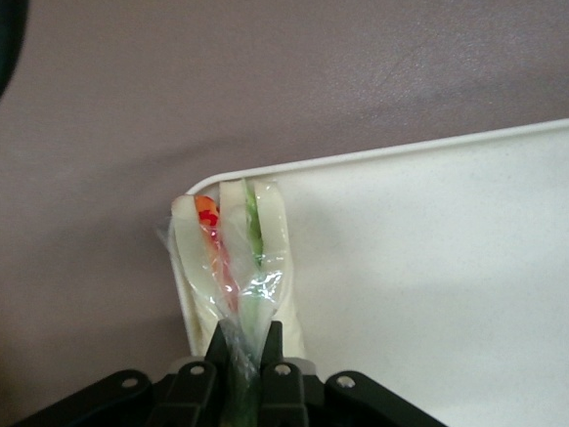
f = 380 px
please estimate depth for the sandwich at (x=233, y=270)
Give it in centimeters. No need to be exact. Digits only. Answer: 16
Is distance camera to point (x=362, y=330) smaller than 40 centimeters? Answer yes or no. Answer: Yes.
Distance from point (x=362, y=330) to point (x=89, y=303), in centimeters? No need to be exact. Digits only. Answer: 15
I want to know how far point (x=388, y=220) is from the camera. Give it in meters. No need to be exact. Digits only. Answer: 0.19
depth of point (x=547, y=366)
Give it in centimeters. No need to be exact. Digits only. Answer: 19
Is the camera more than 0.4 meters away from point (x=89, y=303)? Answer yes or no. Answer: No.
